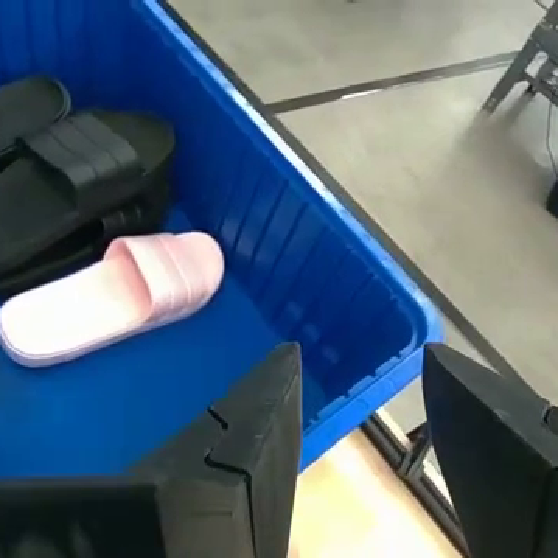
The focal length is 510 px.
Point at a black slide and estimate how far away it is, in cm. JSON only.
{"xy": [87, 168], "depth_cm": 49.7}
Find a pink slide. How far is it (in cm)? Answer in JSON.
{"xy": [153, 280], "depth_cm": 51.7}
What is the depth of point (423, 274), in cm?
206.4
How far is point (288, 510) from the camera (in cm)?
8.6
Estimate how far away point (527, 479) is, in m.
0.066
